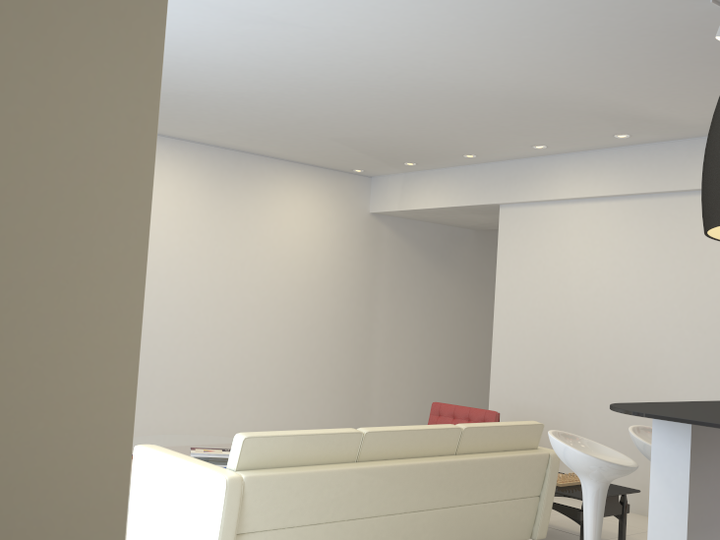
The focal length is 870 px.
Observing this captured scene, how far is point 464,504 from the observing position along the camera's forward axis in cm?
525

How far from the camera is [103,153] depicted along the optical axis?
81.9 inches

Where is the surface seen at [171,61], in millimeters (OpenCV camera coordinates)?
(-1298, -1437, 5947)

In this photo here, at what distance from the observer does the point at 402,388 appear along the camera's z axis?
35.3 ft

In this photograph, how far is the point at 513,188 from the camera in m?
8.75

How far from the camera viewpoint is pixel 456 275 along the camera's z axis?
37.3 ft

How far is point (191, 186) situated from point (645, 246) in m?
4.41

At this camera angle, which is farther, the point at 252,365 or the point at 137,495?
the point at 252,365

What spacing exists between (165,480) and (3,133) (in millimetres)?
2963

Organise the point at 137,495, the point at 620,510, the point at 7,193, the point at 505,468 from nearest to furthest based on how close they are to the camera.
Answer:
the point at 7,193, the point at 137,495, the point at 505,468, the point at 620,510

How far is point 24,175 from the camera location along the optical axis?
196 centimetres

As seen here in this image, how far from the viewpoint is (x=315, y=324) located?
32.3ft

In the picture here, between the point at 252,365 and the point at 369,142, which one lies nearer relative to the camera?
the point at 369,142

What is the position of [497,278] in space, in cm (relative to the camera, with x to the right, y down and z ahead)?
(140, 9, 893)

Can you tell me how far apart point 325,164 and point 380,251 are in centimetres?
137

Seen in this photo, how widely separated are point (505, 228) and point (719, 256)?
2275mm

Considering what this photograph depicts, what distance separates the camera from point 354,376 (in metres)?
10.2

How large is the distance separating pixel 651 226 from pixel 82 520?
6.53m

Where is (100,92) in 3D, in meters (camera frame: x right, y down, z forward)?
(-0.62, -0.43, 2.08)

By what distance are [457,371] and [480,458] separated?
6171 mm

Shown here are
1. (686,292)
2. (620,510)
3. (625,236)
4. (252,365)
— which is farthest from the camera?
(252,365)

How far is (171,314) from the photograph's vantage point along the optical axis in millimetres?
8677

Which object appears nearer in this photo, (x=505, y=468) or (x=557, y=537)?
(x=505, y=468)
